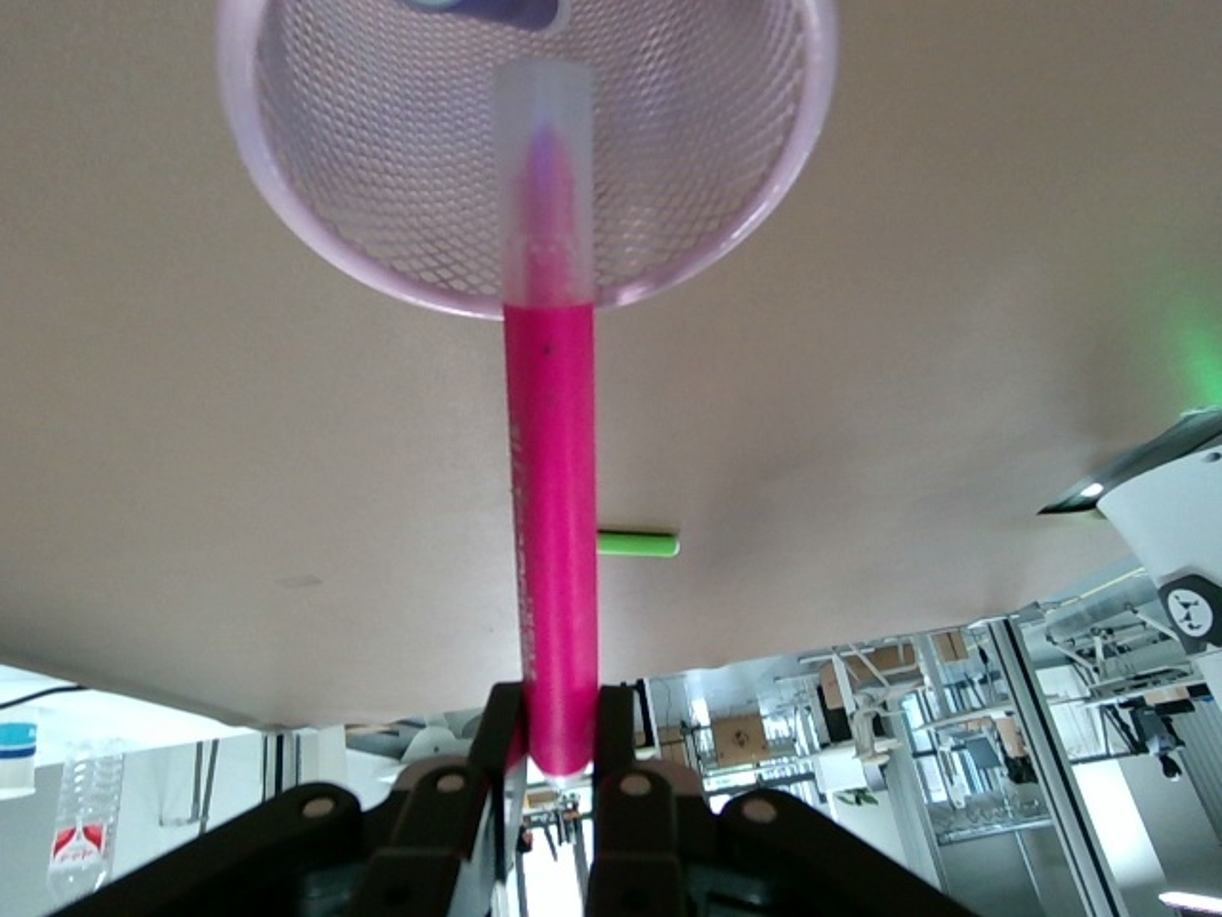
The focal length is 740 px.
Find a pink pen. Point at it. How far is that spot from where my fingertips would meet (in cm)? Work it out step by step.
Where the fingertips would meet: at (567, 730), depth ≈ 16.4 cm
Pink pen: at (545, 96), depth ≈ 10.7 cm
Forward = object depth − fingertip depth = 10.7 − 16.4 = -5.7 cm
Right of the fingertips ≈ 0.1 cm
Down from the fingertips ≈ -11.3 cm
Total distance = √(forward² + right² + down²) = √((-5.7)² + 0.1² + (-11.3)²) = 12.7 cm
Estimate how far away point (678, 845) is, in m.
0.10
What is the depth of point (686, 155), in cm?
13.8
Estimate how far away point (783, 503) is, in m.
0.55
